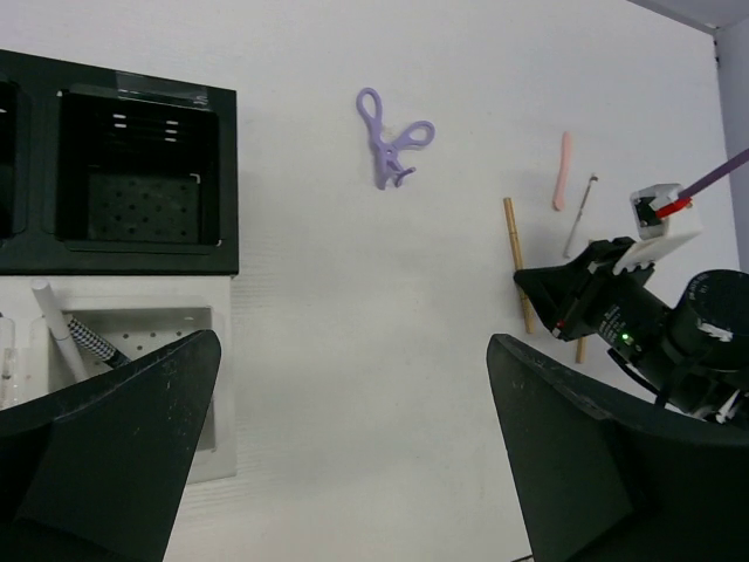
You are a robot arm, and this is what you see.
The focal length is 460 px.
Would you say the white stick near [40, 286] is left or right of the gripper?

Left

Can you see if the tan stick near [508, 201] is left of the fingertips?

No

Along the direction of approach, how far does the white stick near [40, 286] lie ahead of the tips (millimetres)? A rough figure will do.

49 millimetres

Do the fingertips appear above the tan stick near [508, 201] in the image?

No

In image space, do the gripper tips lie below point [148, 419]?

No

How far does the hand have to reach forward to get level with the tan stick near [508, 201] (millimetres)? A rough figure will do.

311 millimetres

